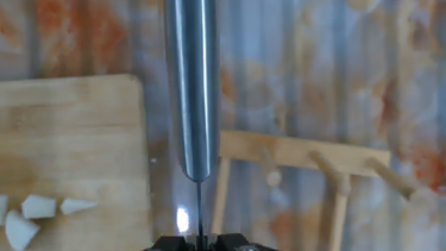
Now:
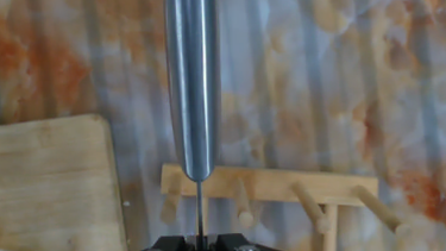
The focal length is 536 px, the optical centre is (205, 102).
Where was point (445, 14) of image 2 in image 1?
out of view
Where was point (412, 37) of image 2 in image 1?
[435, 20]
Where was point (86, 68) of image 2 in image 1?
[123, 30]
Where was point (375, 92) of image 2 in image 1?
[395, 70]
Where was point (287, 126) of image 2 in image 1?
[309, 97]
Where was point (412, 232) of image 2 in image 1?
[416, 204]
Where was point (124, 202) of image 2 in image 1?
[151, 159]
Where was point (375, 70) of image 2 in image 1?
[397, 50]
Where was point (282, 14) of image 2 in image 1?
out of view
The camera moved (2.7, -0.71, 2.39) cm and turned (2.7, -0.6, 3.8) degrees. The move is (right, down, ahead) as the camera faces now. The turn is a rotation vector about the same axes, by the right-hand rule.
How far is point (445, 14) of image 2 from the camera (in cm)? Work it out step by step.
In image 1: out of view, so can't triangulate
Depth by eye: about 39.8 cm
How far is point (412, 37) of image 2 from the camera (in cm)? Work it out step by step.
In image 1: (435, 20)
Lens distortion: small
Corrected for the turn = (435, 20) rotated by (-2.7, 0.6, -3.8) degrees = (435, 30)
Disparity in x = 435 - 412 = 23 px
Pixels from centre = 435 - 205 = 230 px
Depth = (focal length * move right - pixels from centre * move ahead) / disparity = (536 * 2.7 - 230 * 2.39) / 23 = (1447.2 - 549.7) / 23 = 897.5 / 23 = 39.0 cm
